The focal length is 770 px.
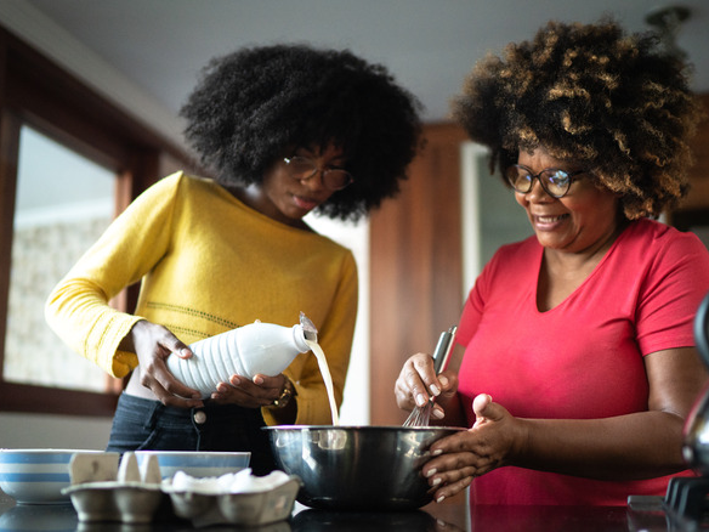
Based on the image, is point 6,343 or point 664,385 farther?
point 6,343

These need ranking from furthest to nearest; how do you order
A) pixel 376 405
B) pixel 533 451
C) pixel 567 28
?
pixel 376 405
pixel 567 28
pixel 533 451

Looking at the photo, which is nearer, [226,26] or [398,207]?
[226,26]

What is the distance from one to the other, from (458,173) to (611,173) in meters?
2.74

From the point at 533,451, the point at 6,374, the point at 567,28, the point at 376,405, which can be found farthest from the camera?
the point at 376,405

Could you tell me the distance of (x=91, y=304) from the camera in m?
1.35

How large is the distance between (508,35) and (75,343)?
7.95 ft

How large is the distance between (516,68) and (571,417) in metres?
0.65

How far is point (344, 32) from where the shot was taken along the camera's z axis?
3.19 m

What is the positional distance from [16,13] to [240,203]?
1.80 m

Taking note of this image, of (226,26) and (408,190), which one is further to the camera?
(408,190)

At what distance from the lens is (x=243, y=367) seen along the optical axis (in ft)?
3.72

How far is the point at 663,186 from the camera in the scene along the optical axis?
4.48ft

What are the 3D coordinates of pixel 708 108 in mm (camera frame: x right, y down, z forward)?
(1713, -761, 3694)

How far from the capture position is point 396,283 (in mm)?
4042

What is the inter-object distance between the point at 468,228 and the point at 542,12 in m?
1.28

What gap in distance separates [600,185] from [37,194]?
2606 millimetres

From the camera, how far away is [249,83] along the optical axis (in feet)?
5.81

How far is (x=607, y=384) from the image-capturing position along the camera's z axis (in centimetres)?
124

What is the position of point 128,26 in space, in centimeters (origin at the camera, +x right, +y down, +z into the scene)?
(-90, -96, 312)

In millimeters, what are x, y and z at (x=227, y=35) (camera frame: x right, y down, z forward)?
(-524, -952, 3218)

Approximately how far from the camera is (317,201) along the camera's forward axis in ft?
5.43

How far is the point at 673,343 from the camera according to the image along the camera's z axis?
1164 millimetres
